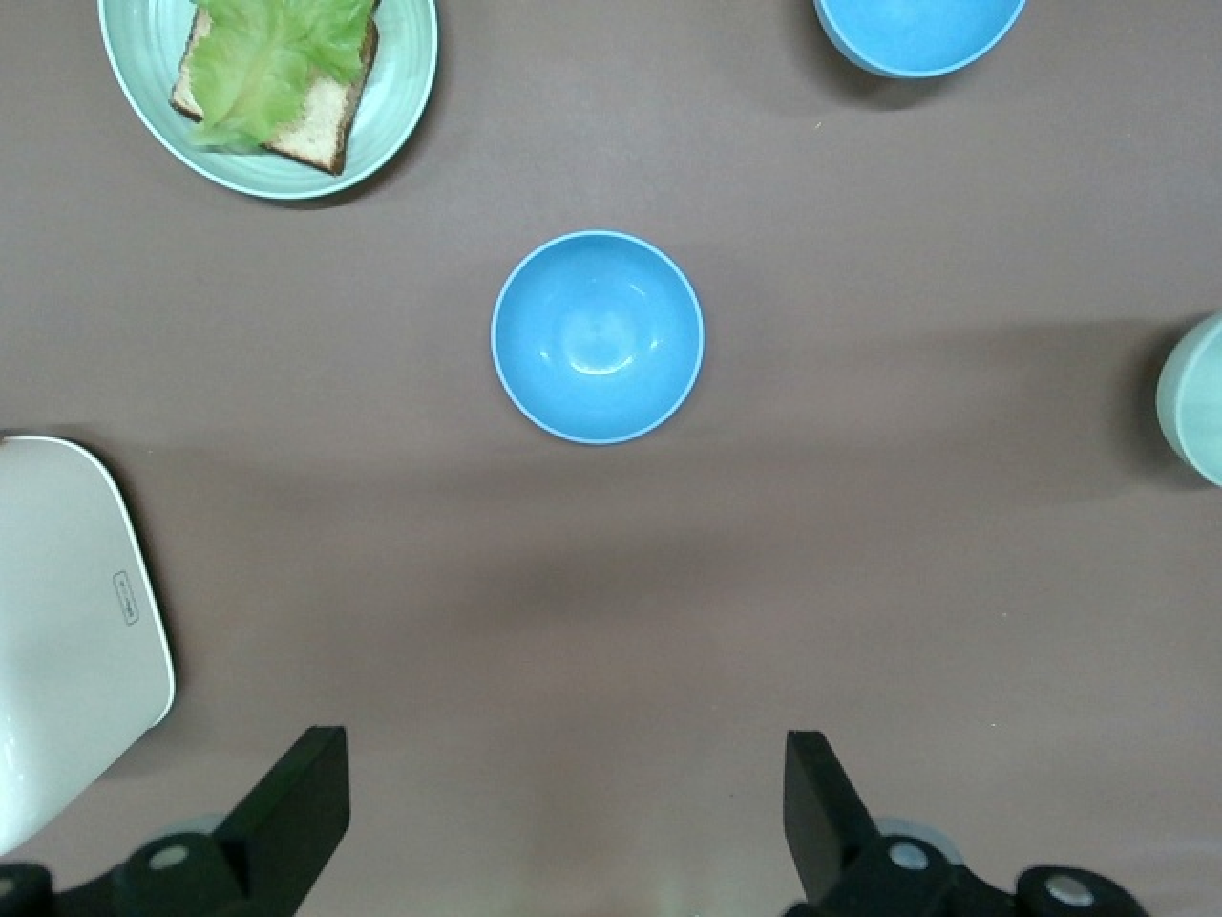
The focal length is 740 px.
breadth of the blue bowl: 13.6cm
